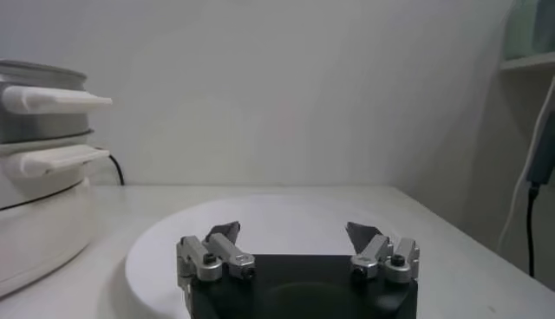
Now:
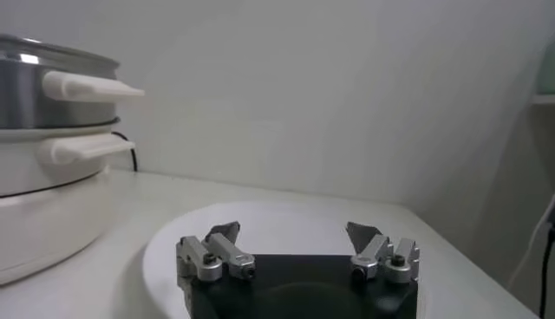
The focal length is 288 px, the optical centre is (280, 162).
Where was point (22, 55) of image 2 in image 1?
out of view
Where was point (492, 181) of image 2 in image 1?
[474, 151]
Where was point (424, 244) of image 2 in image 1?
[411, 219]
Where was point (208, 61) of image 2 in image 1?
[180, 67]
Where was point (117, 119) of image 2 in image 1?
[90, 130]
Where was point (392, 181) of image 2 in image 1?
[377, 163]
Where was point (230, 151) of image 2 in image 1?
[213, 153]
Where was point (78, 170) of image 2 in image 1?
[53, 183]
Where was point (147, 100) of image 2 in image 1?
[125, 113]
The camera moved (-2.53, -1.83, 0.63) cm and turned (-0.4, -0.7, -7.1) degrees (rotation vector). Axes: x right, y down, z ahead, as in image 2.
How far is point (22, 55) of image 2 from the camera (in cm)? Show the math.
In image 1: out of view, so can't triangulate
Depth: about 22.9 cm
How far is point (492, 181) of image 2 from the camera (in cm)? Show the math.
In image 1: (474, 151)
Lens distortion: small
With the camera's turn undone = (474, 151) rotated by (0.4, 0.7, 7.1) degrees = (479, 173)
Parallax in x = 479 - 492 = -13 px
Pixels from centre = 479 - 280 = 199 px
Depth = (focal length * move right - pixels from centre * move ahead) / parallax = (288 * (-2.53) - 199 * 0.63) / (-13) = (-728.64 - 125.37) / (-13) = -854.01 / (-13) = 65.7 cm
